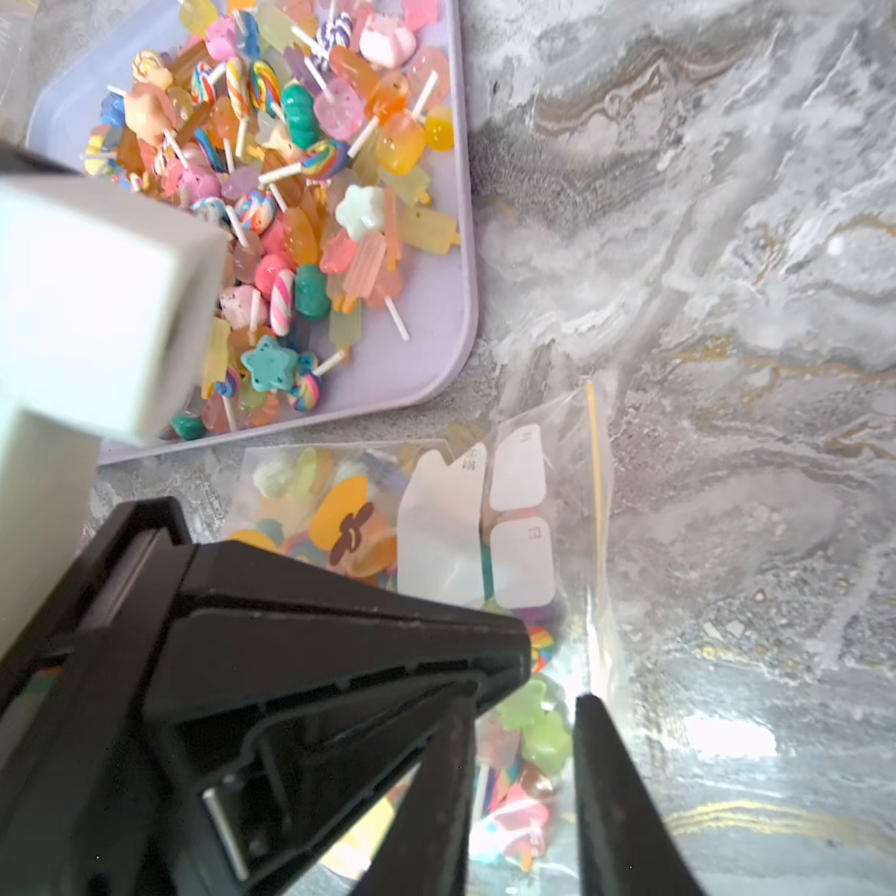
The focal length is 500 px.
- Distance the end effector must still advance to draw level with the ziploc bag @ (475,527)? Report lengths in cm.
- 7cm
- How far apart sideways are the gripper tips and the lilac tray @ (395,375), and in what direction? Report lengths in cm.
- 6cm left
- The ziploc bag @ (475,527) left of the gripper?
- Yes
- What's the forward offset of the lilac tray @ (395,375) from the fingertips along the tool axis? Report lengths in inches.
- 6in
